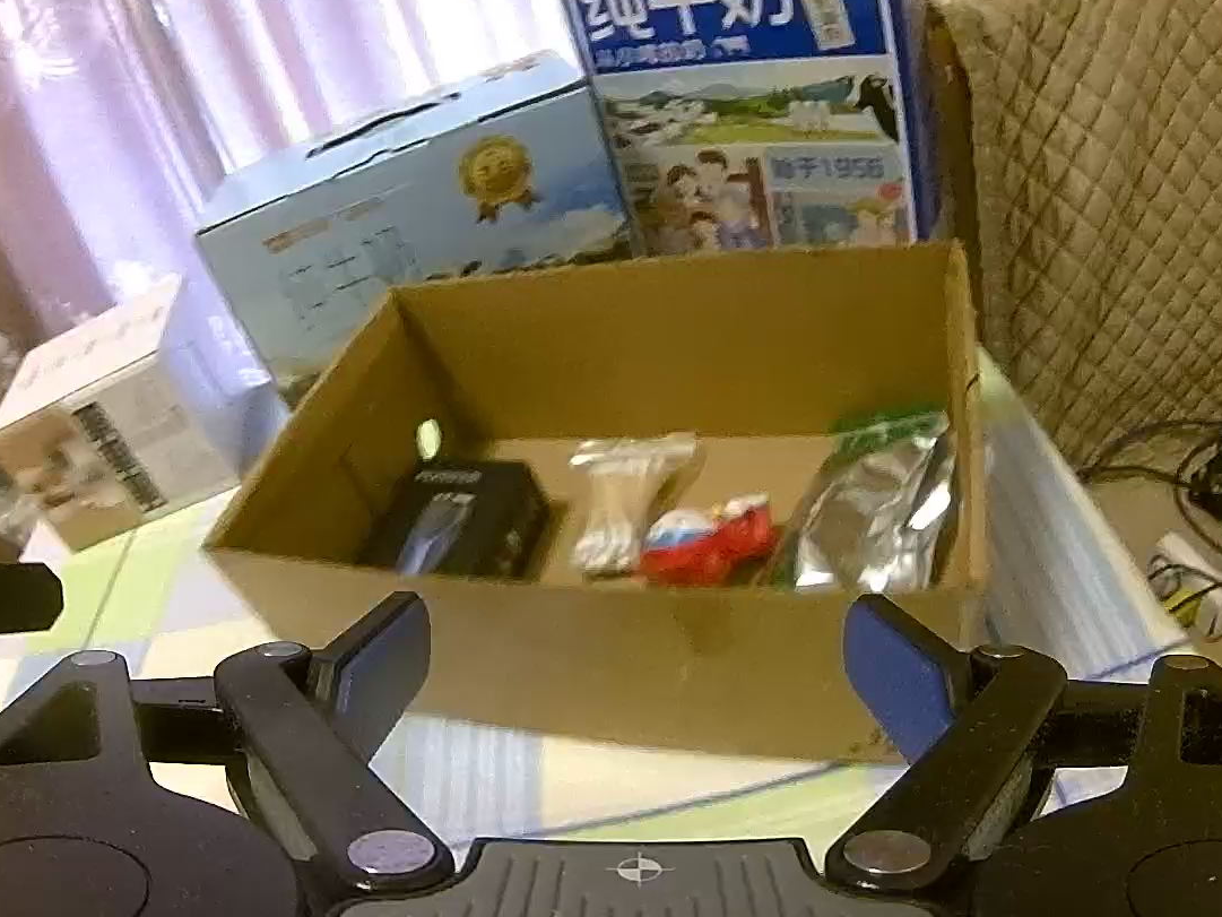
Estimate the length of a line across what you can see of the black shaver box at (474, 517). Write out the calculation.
True span: about 9.5 cm
Edge pixels: (384, 514), (547, 520)
Apparent span = sqrt((547 - 384)^2 + (520 - 514)^2) = 163 px
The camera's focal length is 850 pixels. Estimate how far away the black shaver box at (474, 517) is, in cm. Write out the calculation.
Distance from the camera = focal length * true span / apparent span = 850 * 9.5 / 163 = 49.5 cm
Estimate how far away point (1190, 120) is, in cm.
60.3
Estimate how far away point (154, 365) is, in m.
0.536
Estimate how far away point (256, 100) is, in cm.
132.9
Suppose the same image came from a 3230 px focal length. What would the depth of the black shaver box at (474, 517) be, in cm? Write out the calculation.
Distance from the camera = focal length * true span / apparent span = 3230 * 9.5 / 163 = 188.3 cm
